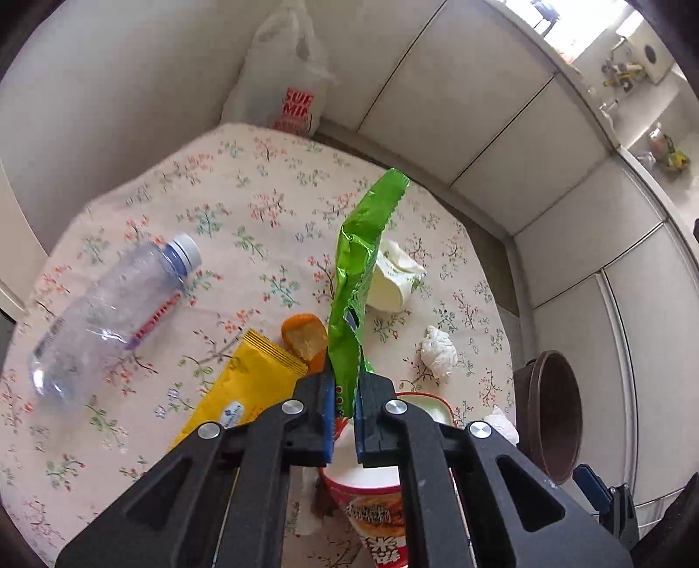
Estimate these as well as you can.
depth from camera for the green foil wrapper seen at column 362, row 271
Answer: About 4.3 inches
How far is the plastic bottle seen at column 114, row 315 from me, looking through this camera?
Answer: About 5.2 inches
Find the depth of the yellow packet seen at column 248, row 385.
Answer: About 7.3 inches
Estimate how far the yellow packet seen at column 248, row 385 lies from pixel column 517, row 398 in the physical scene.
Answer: About 15.4 inches
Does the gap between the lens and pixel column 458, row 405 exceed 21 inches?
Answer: Nope
